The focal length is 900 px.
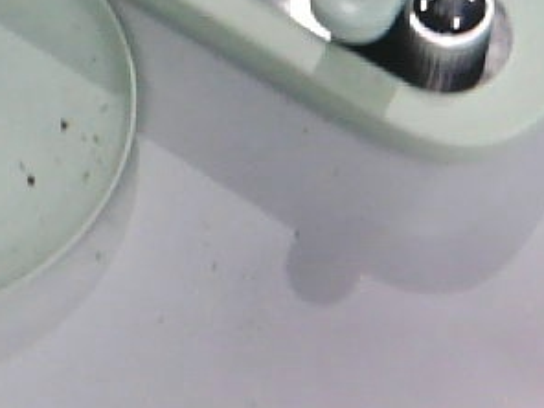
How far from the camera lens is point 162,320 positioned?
0.361 meters

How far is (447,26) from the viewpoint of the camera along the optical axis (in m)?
0.313

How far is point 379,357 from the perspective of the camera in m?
0.351

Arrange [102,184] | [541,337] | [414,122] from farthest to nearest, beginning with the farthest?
1. [102,184]
2. [541,337]
3. [414,122]

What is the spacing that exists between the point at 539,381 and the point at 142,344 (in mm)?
157

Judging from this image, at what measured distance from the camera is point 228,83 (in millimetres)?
395

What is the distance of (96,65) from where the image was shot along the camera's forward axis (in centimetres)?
39.8

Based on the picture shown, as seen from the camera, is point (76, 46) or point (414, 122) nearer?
point (414, 122)

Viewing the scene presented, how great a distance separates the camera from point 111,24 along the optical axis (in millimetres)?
388

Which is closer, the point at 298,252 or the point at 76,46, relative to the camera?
the point at 298,252

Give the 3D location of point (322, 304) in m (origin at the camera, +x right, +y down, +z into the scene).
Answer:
(0.020, 0.040, 0.360)

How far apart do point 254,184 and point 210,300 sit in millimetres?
53

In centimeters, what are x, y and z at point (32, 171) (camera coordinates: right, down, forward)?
(-9.8, -1.3, 38.2)

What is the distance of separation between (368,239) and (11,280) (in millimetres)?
142

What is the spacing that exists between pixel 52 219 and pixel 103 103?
0.055 metres

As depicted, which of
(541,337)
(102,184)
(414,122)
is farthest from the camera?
(102,184)

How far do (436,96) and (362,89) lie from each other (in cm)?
2.7

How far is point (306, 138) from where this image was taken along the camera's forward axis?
385mm

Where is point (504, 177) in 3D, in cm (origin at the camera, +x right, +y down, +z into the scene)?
(9.8, -1.1, 37.4)

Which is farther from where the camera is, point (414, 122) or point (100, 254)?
point (100, 254)

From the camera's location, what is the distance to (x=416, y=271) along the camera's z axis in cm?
36.2

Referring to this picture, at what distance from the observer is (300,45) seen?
33.4 centimetres

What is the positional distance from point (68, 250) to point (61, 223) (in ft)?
0.038
